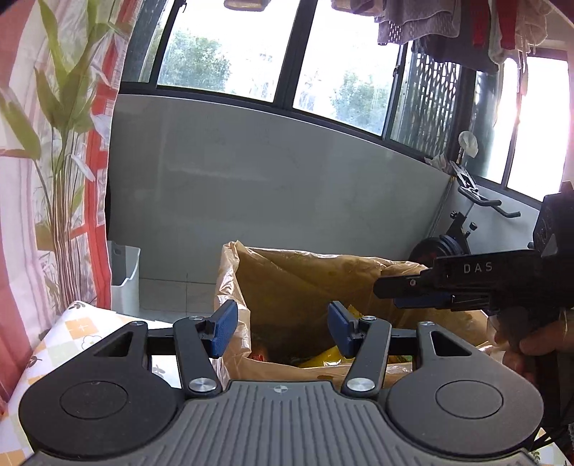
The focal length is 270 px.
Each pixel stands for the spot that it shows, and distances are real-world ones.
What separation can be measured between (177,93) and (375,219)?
55.44 inches

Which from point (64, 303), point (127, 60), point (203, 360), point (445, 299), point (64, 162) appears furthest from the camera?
point (127, 60)

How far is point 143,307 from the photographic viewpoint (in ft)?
4.020

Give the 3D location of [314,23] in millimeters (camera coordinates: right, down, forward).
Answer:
(196, -1326, 1192)

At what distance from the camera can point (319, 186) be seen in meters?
1.473

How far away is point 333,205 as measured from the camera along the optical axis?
5.076ft

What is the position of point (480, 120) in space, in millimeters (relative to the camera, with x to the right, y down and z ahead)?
(1632, -1010, 1561)

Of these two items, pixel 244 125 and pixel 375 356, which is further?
pixel 244 125

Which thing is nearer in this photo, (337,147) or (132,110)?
(132,110)

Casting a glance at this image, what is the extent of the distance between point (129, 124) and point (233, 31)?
2.494 feet

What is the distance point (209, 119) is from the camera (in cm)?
117.0

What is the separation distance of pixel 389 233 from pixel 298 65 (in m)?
1.247

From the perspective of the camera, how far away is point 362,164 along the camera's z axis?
149.0 centimetres

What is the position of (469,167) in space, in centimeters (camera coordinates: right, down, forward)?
(149.3, -60.8, 168.5)

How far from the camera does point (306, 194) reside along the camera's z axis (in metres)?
1.471

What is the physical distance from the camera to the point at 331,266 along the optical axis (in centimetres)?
34.6

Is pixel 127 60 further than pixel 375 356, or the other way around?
pixel 127 60

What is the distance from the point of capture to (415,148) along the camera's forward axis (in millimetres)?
1723

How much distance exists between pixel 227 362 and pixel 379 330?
92mm

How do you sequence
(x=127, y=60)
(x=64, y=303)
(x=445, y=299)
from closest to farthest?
(x=445, y=299) < (x=64, y=303) < (x=127, y=60)

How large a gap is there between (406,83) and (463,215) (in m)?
1.033

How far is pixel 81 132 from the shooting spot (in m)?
0.391

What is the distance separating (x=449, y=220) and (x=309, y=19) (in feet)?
5.432
